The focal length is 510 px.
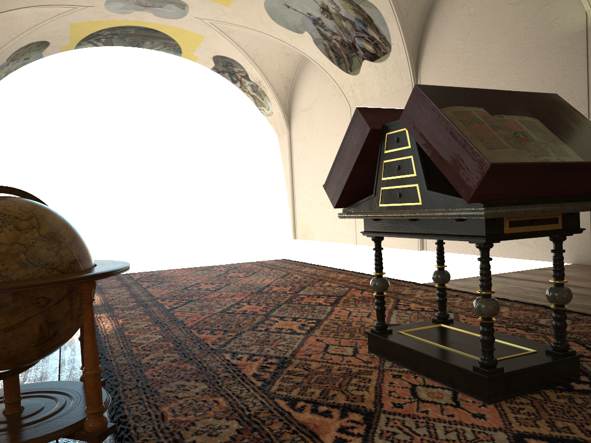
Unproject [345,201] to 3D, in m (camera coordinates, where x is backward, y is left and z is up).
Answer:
(-4.16, -0.41, 0.25)

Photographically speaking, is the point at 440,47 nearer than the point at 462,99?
No

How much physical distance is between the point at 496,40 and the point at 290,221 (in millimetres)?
11369

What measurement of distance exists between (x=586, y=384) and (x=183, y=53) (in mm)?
18839

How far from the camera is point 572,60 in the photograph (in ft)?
29.3

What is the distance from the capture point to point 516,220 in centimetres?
308

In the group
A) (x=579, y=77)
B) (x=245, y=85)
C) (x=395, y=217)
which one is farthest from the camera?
(x=245, y=85)

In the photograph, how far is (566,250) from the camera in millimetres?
9281

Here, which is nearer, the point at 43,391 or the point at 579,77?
the point at 43,391

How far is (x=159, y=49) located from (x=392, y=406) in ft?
62.0

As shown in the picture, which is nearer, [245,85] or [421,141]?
[421,141]

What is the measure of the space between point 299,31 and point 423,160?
12.7 m

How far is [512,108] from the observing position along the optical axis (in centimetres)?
325

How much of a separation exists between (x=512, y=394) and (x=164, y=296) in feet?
18.2

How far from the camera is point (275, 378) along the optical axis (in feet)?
12.2

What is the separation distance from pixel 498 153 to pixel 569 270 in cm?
672

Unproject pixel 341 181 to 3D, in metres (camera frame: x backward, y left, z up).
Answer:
(-4.05, -0.36, 0.39)

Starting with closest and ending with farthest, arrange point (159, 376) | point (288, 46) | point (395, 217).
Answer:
point (395, 217) < point (159, 376) < point (288, 46)

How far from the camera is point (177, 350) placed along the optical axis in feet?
15.0

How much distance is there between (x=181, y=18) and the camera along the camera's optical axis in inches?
639

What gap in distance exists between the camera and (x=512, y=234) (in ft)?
10.0

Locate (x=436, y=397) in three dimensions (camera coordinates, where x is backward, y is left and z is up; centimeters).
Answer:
(-320, -88, -104)

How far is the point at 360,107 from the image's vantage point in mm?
3781
